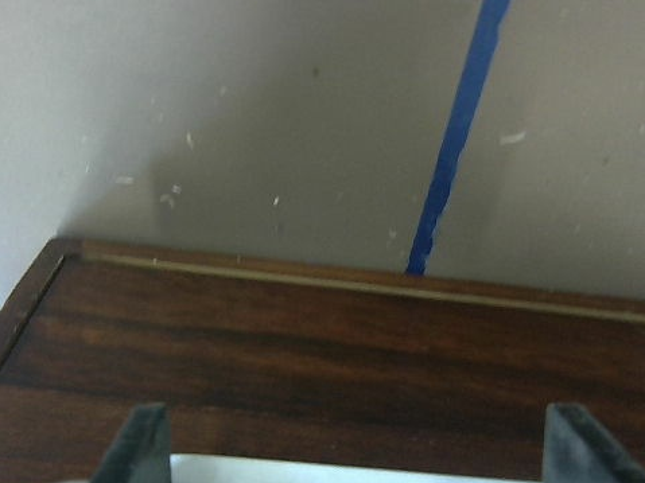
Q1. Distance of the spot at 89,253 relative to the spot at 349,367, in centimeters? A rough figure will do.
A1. About 14 cm apart.

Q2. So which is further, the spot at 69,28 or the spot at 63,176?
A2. It's the spot at 63,176.

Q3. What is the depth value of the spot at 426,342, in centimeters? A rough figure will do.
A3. The camera is 28 cm from the spot at 426,342.

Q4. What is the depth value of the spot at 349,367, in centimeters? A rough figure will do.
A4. I'd estimate 27 cm.

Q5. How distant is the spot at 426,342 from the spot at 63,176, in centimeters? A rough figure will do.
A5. About 18 cm apart.

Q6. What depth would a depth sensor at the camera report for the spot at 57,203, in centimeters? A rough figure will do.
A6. 30 cm or so.

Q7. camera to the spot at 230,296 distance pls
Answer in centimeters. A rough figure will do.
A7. Maybe 29 cm.

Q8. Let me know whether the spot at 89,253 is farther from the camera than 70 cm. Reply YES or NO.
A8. NO

